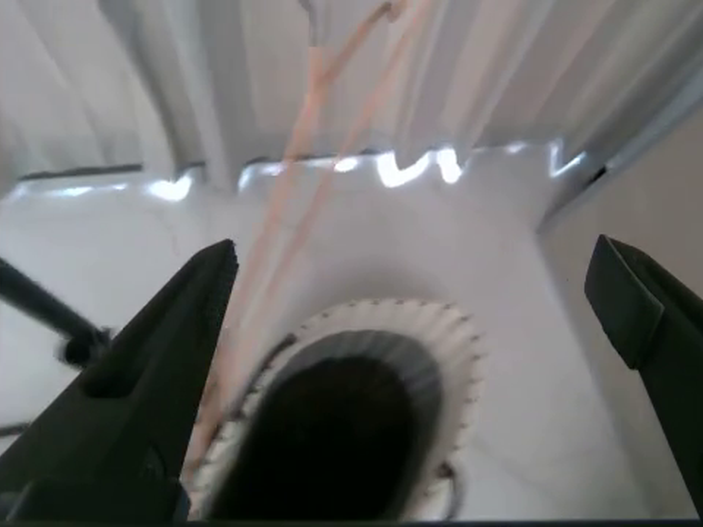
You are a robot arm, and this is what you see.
Depth of the point at x=8, y=378 from the viewer, in m? Answer in JSON. -> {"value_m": 1.06}
Is the camera closer to the point at x=321, y=395 than to the point at x=547, y=265? Answer in JSON. -> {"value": true}
What distance is the point at x=547, y=352 from the camera at, in m? Answer in JSON. -> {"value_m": 1.23}
